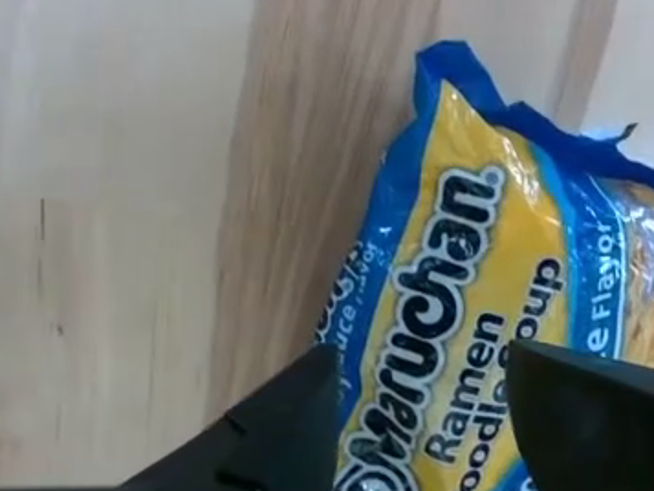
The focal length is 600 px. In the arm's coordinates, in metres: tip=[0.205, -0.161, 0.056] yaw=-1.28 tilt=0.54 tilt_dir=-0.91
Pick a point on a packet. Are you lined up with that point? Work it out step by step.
Packet: pixel (462, 321)
Where the gripper would land: (339, 327)
Error right in the picture ≈ 0.023 m
Error up in the picture ≈ 0.001 m
Picture right, in the arm's axes = (cos(yaw), sin(yaw)) = (cos(-1.28), sin(-1.28)) = (0.287, -0.958)
Picture up, in the arm's axes = (-sin(yaw), cos(yaw)) = (0.958, 0.287)
Move = error right * picture right + error up * picture up = 0.023 * (0.287, -0.958) + 0.001 * (0.958, 0.287) = (0.008, -0.022) m
New position = tip + move = (0.205, -0.161) + (0.008, -0.022) = (0.213, -0.183) m
Distance to move = sqrt(0.008^2 + (-0.022)^2) = 0.023 m
Lined up (within 0.02 m)? 0.023 >= 0.02, so no
